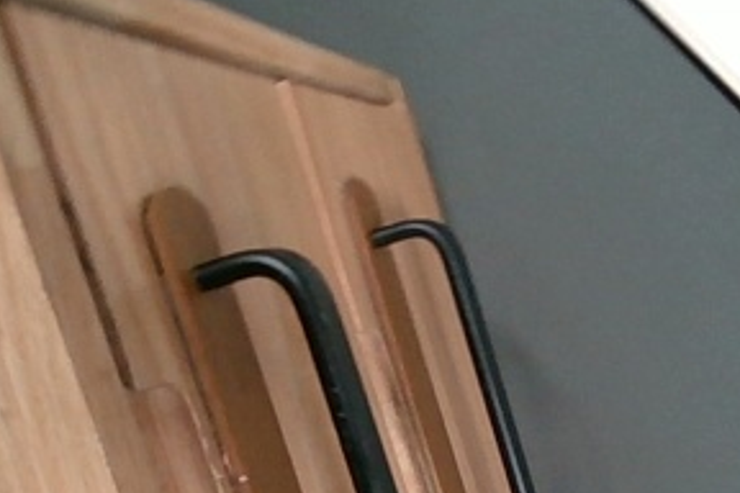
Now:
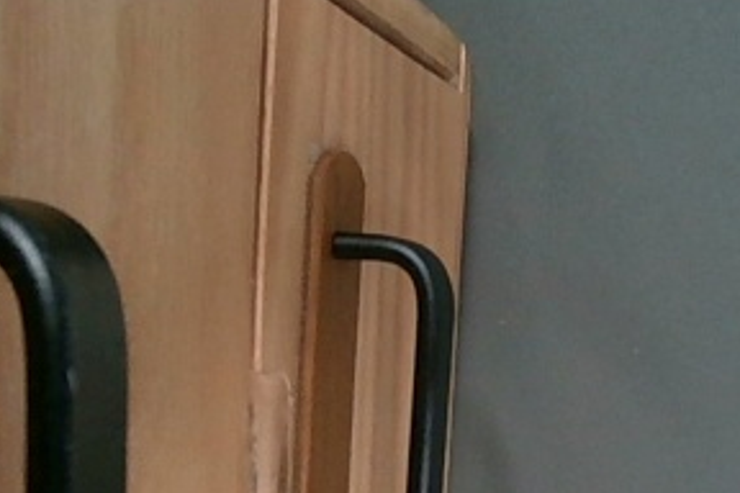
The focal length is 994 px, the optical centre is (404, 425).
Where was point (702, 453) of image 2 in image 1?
[666, 297]
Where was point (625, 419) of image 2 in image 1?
[603, 294]
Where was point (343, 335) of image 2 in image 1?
[395, 296]
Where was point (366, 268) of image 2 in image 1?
[395, 248]
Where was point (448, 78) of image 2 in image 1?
[390, 104]
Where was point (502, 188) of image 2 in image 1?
[455, 165]
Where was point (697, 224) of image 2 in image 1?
[601, 138]
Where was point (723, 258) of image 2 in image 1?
[628, 155]
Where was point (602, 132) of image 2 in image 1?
[511, 99]
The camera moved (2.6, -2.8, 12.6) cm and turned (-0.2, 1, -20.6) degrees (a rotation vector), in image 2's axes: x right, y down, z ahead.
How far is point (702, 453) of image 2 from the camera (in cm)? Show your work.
In image 1: (666, 297)
Lens distortion: small
With the camera's turn undone = (666, 297) rotated by (0.2, -1, 20.6) degrees = (677, 391)
Shift in y = 391 - 453 = -62 px
Pixels from centre = 391 - 425 = -34 px
Depth = (focal length · move down - pixels from centre · move ahead) / shift = (994 · (-2.8) - (-34) · 12.6) / (-62) = (-2783.2 - (-428.4)) / (-62) = -2354.8 / (-62) = 38.0 cm
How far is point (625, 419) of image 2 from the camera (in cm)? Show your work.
In image 1: (603, 294)
Lens distortion: small
With the camera's turn undone = (603, 294) rotated by (0.2, -1, 20.6) degrees = (619, 366)
Shift in y = 366 - 419 = -53 px
Pixels from centre = 366 - 425 = -59 px
Depth = (focal length · move down - pixels from centre · move ahead) / shift = (994 · (-2.8) - (-59) · 12.6) / (-53) = (-2783.2 - (-743.4)) / (-53) = -2039.8 / (-53) = 38.5 cm
